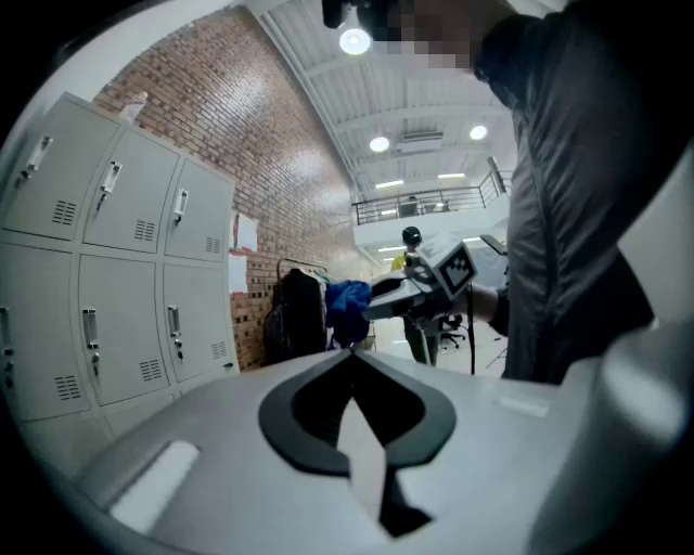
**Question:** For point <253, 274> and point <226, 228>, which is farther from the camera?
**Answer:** point <253, 274>

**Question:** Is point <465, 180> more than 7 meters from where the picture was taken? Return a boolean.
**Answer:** false

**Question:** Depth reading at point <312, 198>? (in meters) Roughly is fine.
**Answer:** 2.5

